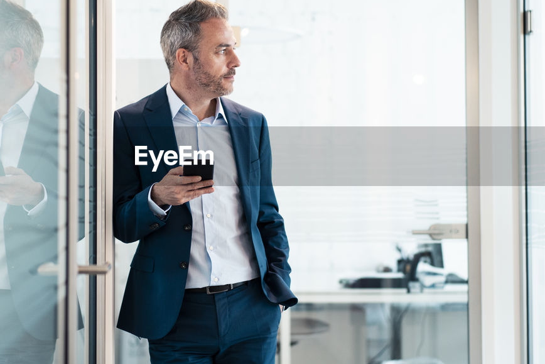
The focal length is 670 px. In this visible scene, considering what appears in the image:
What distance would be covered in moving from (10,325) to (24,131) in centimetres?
34

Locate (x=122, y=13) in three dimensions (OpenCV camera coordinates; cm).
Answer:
(-60, -67, 259)

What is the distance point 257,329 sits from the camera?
206 centimetres

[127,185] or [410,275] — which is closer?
[127,185]

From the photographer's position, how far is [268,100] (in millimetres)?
2727

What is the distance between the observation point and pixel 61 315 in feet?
4.83

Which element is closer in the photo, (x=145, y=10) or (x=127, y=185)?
(x=127, y=185)

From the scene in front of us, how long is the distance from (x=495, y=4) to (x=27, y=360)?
2.31m

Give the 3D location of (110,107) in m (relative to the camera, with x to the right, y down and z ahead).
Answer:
(-0.50, -0.23, 2.03)

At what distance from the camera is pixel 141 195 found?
196 cm

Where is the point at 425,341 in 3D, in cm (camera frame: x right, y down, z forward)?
(64, 66, 285)

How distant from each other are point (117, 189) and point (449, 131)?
1.45 metres

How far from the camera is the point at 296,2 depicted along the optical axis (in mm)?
2733

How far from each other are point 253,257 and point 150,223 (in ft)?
1.16

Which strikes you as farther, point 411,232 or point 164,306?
point 411,232

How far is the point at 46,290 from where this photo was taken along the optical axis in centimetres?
136

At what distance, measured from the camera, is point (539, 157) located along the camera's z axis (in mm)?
2663

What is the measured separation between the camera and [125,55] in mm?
2589

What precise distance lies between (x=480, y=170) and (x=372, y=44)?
692 millimetres

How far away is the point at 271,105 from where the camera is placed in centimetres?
273

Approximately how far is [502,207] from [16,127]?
7.12ft
